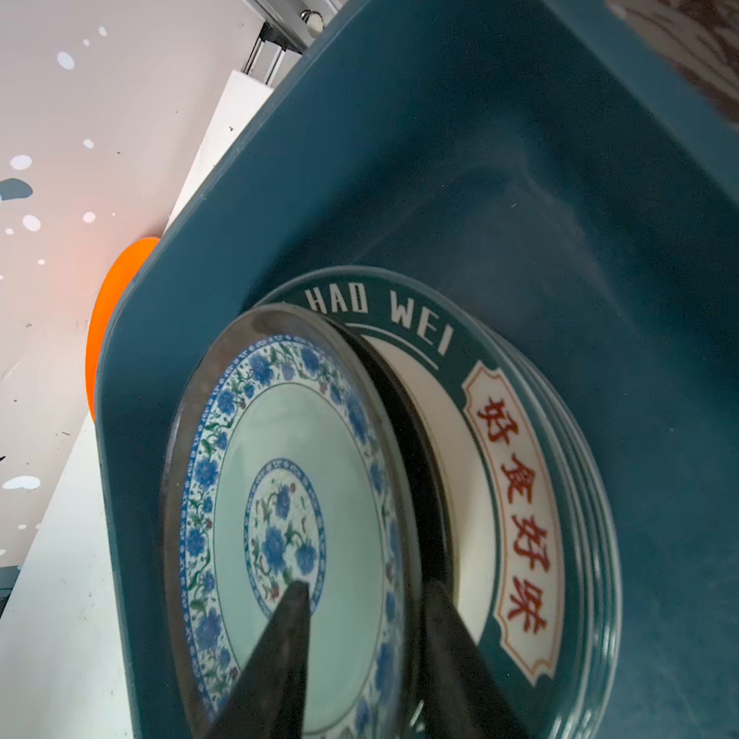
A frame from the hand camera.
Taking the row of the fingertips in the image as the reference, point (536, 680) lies below it.
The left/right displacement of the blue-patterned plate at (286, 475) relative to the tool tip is 3 cm left.
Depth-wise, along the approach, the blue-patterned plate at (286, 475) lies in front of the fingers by 6 cm.
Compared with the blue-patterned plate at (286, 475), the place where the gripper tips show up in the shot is lower.
